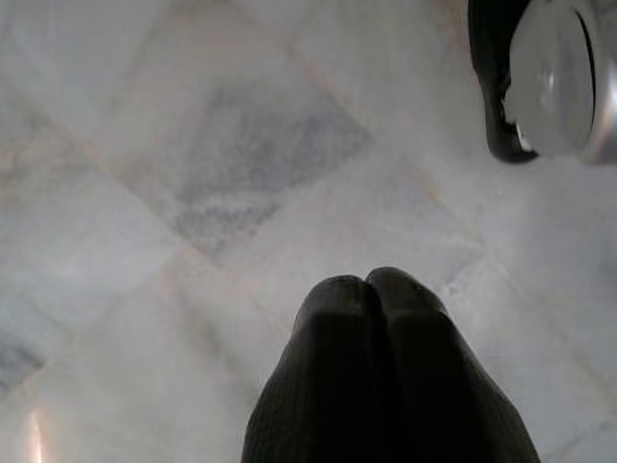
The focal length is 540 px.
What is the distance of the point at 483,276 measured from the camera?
0.64m

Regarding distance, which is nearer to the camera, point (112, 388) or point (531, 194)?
point (531, 194)

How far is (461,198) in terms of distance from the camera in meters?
0.61

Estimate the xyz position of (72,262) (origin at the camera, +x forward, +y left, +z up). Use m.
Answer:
(0.723, 0.317, -0.041)

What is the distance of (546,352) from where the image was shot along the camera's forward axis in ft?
2.14

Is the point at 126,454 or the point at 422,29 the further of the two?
the point at 126,454

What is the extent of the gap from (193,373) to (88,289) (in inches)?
7.18

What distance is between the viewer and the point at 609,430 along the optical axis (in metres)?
0.67

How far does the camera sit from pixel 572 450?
2.241 feet

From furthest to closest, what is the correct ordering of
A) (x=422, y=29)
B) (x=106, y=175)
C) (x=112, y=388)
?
(x=112, y=388) → (x=106, y=175) → (x=422, y=29)

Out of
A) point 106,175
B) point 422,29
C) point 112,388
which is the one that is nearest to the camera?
point 422,29

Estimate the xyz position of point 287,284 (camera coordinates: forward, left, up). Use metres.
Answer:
(0.678, 0.027, -0.067)

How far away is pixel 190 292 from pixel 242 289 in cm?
7.1

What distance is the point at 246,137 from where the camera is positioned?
0.63 m

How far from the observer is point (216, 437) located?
2.525 ft

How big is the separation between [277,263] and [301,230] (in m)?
0.05

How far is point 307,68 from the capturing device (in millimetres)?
600

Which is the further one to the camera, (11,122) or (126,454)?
(126,454)

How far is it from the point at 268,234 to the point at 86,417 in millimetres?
424

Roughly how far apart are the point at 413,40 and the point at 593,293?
36.2 cm

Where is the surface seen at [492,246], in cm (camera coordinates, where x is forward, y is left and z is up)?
(62.5, -21.7, -1.7)

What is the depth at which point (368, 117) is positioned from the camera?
60.5 cm

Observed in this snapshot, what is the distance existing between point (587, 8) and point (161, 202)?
53.4cm
